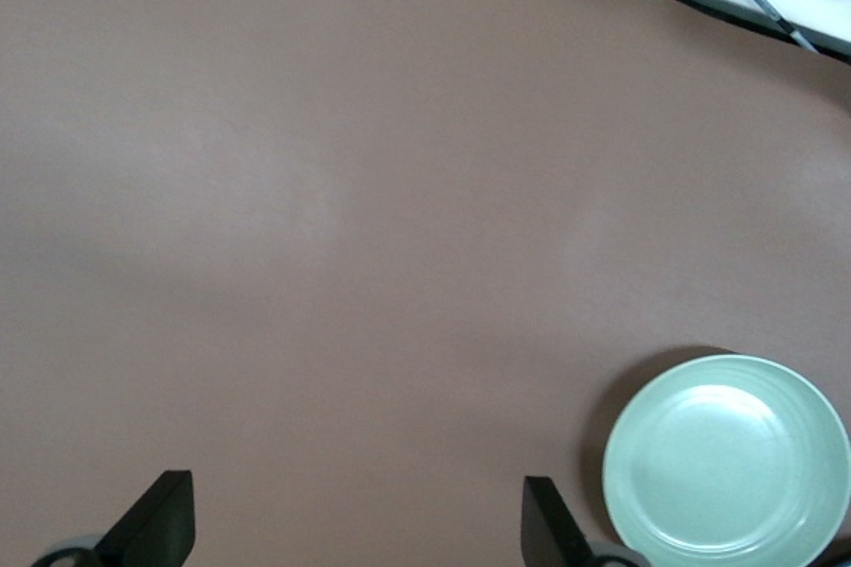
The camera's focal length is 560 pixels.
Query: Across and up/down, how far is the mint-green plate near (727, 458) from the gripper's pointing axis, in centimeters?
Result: right 29.0cm; down 10.3cm
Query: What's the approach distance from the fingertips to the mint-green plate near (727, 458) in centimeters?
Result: 29.4cm
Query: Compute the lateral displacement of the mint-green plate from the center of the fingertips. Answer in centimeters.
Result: right 29.0cm
